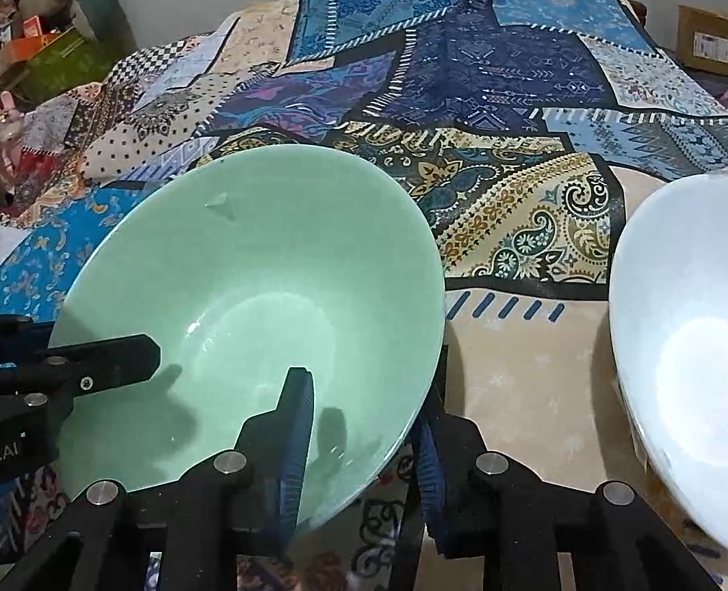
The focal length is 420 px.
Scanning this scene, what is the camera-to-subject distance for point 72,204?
0.269m

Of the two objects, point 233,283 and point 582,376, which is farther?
point 233,283

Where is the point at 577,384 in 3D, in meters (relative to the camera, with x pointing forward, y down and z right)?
(0.136, 0.032, 0.076)

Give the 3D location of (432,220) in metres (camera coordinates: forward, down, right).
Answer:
(0.177, -0.032, 0.029)

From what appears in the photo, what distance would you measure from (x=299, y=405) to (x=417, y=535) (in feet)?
0.197

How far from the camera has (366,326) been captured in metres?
0.144

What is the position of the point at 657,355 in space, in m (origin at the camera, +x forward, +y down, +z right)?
(0.132, 0.024, 0.112)

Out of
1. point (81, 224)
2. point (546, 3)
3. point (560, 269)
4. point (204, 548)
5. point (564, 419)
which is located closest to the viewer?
point (204, 548)

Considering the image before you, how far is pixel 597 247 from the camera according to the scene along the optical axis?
0.156 m

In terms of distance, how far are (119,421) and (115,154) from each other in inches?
17.82

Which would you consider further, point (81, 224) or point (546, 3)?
point (546, 3)

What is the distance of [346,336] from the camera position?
0.150 meters

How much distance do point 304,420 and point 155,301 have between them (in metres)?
0.105

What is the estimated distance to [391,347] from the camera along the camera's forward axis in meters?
0.128

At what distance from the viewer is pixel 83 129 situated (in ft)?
2.436

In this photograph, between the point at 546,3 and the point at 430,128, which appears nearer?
the point at 430,128

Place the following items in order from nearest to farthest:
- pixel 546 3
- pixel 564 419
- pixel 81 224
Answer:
pixel 564 419
pixel 81 224
pixel 546 3

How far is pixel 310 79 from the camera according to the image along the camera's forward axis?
453mm

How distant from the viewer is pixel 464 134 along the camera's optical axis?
27.3 centimetres

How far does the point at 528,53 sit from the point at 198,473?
0.388 m

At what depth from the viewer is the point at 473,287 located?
6.49 inches

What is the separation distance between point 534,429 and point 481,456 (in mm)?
63

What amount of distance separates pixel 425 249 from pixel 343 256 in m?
0.047
